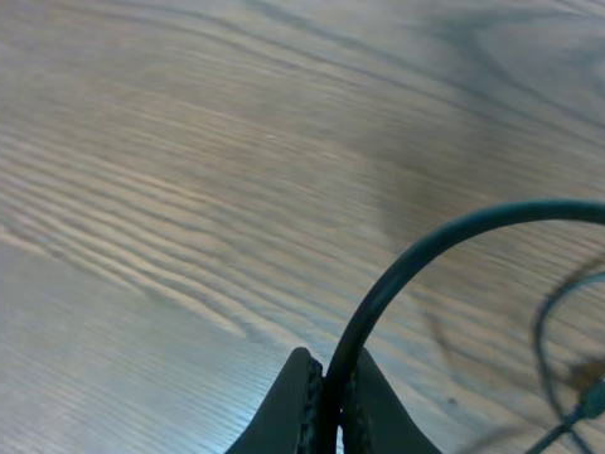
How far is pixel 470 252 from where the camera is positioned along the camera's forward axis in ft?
0.838

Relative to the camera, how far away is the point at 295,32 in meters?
0.311

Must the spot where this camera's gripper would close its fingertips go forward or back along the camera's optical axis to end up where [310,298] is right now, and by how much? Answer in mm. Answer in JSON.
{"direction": "forward", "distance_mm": 172}

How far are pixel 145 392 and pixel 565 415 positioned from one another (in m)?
0.260

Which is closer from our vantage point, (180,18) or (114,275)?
(114,275)

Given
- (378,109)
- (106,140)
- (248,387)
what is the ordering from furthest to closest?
(106,140), (378,109), (248,387)

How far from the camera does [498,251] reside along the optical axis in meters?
0.253

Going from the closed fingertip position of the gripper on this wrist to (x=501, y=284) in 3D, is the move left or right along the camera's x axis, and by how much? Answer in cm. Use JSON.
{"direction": "right", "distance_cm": 11.9}

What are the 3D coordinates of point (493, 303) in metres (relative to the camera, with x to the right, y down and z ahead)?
(0.119, 0.048, 0.247)

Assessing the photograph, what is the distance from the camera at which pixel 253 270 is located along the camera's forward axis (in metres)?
0.277

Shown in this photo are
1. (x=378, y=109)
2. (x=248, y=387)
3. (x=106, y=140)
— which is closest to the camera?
(x=248, y=387)

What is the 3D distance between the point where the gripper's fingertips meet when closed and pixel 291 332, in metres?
0.173

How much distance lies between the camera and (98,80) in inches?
13.01

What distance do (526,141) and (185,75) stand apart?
0.252 meters

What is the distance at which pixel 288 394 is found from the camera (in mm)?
70

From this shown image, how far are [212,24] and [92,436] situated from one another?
1.006 ft

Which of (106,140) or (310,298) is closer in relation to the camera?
(310,298)

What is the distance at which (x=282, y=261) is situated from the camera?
0.275 m

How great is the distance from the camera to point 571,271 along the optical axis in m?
0.242

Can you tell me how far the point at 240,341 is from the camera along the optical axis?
269mm

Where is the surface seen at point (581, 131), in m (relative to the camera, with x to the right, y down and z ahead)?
(0.186, -0.063, 0.258)

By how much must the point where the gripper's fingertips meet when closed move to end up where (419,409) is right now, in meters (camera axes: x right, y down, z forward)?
(0.065, 0.076, 0.147)

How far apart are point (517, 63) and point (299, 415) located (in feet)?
0.974

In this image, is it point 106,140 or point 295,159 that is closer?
point 295,159

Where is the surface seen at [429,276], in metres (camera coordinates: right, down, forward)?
(0.081, 0.032, 0.257)

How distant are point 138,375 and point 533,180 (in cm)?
29.0

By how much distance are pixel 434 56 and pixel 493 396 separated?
0.757 feet
